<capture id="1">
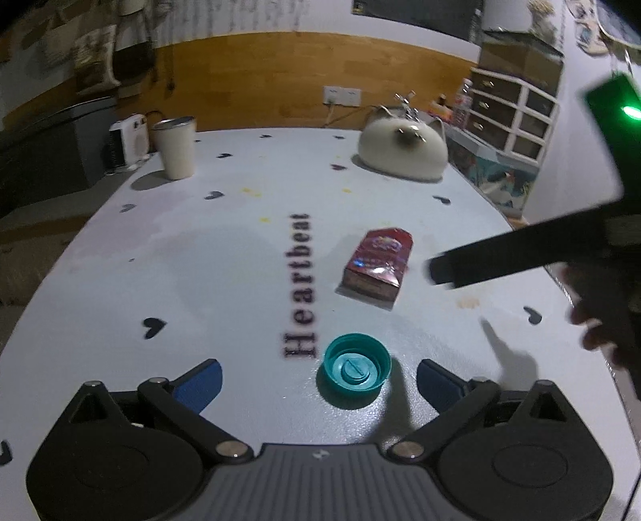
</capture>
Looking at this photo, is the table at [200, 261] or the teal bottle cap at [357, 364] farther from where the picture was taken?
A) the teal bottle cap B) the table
B)
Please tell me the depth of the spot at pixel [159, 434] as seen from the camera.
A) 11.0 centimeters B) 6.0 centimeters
B)
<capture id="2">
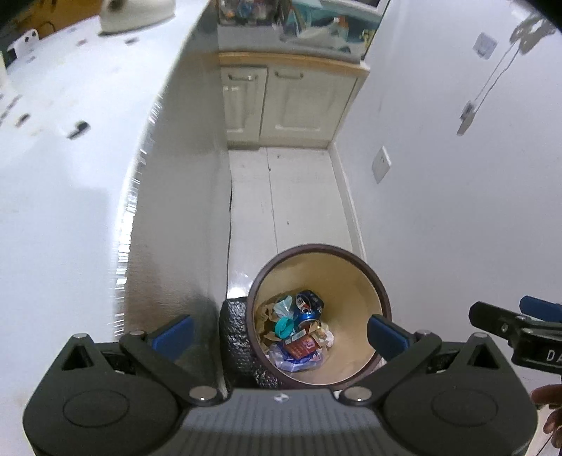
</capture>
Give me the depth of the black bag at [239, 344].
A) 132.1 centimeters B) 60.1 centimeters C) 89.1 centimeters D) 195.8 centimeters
B)
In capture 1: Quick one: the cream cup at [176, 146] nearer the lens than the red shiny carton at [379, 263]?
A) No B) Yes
A)
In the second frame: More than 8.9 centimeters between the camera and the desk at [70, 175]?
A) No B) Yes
B)
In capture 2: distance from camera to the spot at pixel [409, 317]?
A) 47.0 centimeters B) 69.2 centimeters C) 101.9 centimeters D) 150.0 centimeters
B)
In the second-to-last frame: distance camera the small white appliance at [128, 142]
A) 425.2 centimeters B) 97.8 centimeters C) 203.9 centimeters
B)
